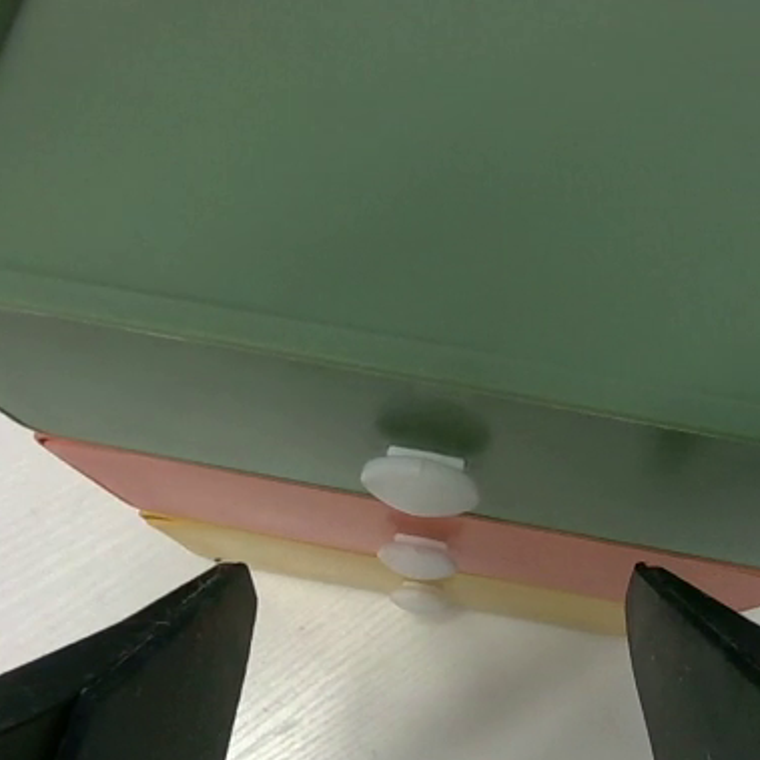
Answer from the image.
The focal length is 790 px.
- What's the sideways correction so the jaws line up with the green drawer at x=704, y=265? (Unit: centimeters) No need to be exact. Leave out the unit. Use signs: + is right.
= 4
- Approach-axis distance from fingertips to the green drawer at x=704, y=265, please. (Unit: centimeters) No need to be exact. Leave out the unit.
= 2
